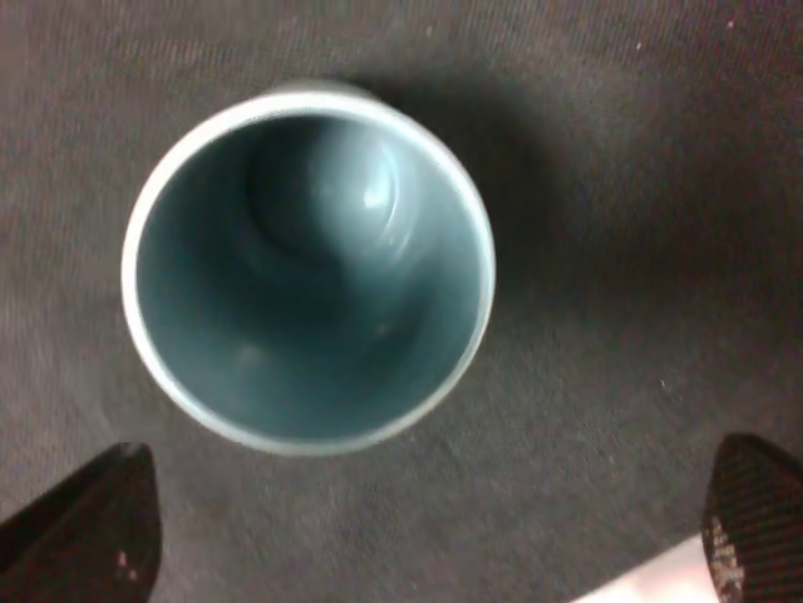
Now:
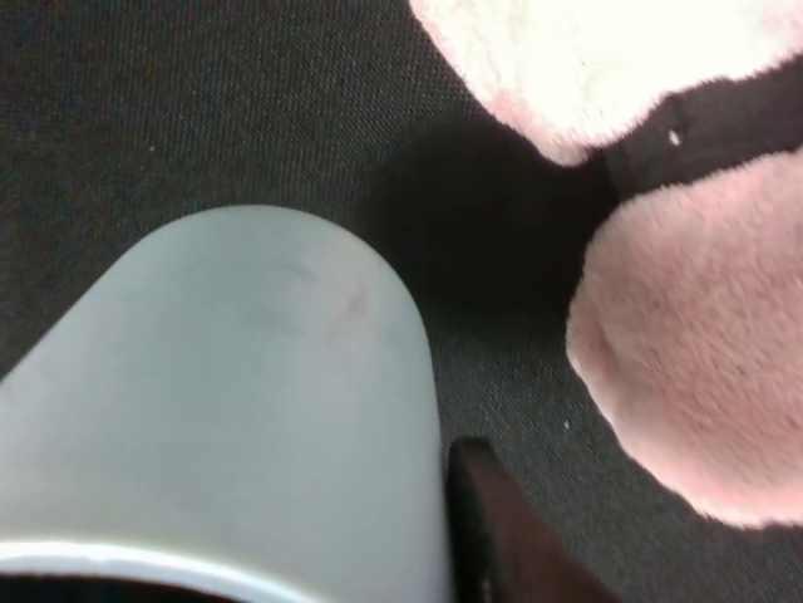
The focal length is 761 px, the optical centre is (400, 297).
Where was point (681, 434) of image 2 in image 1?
out of view
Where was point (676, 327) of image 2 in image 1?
out of view
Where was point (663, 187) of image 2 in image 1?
out of view
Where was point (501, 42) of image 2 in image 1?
out of view
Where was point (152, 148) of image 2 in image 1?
out of view
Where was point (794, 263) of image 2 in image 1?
out of view
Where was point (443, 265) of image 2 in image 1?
out of view
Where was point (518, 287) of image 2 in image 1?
out of view
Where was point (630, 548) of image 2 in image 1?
out of view
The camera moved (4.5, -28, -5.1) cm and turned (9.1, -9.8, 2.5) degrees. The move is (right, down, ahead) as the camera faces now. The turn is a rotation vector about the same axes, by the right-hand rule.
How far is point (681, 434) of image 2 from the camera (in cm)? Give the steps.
In image 1: out of view, so can't triangulate
Depth by eye ≈ 18.1 cm
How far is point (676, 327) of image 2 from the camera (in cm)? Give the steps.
In image 1: out of view, so can't triangulate
Depth by eye ≈ 17.3 cm
